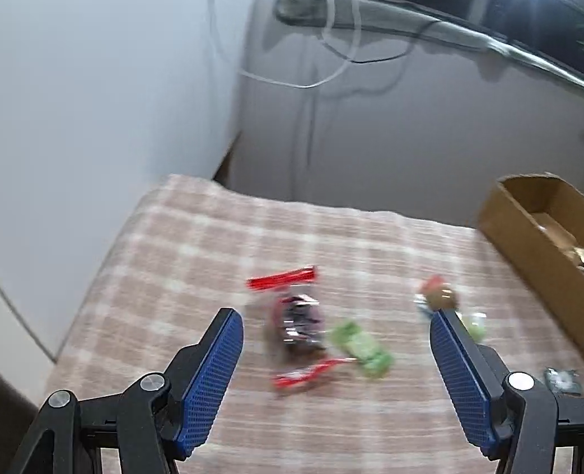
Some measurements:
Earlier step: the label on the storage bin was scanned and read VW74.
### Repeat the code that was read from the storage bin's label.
VW74

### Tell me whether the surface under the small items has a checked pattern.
Yes, it does.

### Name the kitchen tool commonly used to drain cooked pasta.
A colander

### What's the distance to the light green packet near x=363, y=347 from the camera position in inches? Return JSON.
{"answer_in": 9.1}

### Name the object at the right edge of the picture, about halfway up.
It is a brown cardboard box with an open top.

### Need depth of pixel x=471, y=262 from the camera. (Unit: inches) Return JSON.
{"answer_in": 12.2}

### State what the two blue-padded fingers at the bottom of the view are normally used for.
Gripping and picking up objects

